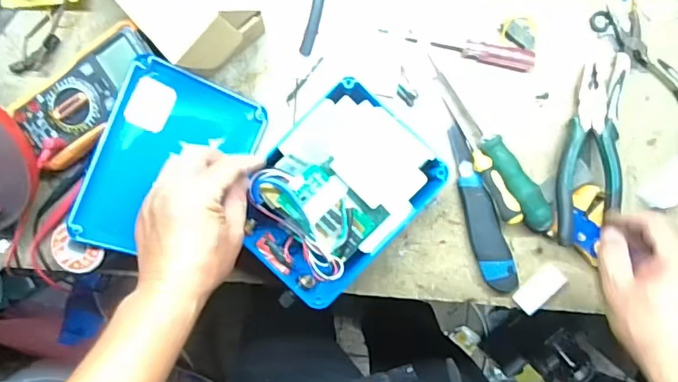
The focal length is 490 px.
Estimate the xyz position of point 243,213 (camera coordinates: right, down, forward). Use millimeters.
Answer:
(-87, 21, 448)

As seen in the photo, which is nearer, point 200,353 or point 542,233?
point 542,233

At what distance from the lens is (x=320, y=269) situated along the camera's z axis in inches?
19.19

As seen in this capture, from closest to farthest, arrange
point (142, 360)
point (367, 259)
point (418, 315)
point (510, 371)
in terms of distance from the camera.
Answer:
point (142, 360)
point (367, 259)
point (418, 315)
point (510, 371)

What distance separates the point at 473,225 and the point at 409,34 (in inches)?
8.74

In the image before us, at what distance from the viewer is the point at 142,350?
363mm

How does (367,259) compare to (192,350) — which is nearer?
(367,259)

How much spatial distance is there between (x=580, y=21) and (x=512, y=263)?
0.278m

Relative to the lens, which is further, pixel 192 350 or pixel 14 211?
pixel 192 350

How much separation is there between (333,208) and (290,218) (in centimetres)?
4.5

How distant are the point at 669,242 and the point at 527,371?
40.15 inches

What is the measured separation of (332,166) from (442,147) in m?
0.141

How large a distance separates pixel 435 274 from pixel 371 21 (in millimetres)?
294

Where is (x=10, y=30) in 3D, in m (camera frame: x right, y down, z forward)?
(-0.360, -0.176, 0.540)

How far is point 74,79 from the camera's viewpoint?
503 millimetres

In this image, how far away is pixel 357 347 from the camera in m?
1.306

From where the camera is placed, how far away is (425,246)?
22.24 inches

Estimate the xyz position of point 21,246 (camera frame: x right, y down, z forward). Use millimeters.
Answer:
(-355, 62, 550)

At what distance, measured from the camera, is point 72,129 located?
510mm

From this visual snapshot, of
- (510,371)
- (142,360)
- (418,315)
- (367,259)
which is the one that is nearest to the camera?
(142,360)

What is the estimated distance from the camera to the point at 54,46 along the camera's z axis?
1.752 ft

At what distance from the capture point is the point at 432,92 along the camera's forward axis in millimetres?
551

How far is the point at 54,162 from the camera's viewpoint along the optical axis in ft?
1.682
